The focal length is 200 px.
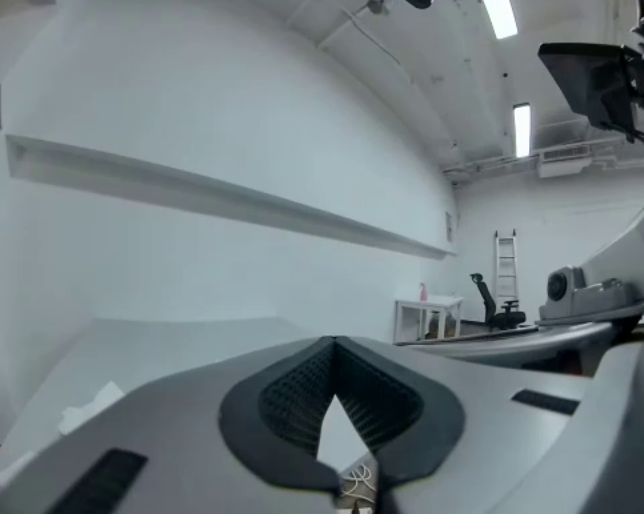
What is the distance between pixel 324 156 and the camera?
1.388 metres

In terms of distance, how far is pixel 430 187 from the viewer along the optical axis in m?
2.779

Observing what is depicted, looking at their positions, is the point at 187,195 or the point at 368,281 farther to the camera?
the point at 368,281

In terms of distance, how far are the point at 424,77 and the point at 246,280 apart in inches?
114.53

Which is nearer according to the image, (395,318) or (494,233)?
(395,318)

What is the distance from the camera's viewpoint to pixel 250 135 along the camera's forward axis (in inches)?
39.79

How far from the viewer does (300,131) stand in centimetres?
123.9

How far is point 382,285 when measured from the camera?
215.0 cm

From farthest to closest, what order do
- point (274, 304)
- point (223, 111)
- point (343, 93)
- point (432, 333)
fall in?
point (432, 333), point (343, 93), point (274, 304), point (223, 111)

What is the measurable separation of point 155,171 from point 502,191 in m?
5.206

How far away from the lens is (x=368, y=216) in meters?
1.724

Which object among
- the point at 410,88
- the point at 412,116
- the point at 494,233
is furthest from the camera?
the point at 494,233

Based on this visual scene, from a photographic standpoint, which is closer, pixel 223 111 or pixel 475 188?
pixel 223 111

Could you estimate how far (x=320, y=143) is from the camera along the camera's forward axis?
135.5cm

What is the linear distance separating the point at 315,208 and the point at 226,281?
74.6cm

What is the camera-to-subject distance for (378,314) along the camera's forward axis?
211.5 cm

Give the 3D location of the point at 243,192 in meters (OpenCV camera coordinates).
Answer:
(-0.463, -0.373, 1.101)

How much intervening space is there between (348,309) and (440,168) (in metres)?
3.319

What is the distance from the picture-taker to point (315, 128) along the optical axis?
131.8 cm

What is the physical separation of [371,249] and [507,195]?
142.15 inches

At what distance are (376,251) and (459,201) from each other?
3277 millimetres

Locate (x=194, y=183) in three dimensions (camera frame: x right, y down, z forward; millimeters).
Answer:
(-717, -399, 975)

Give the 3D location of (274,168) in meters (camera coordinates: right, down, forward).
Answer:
(-0.294, -0.530, 1.127)
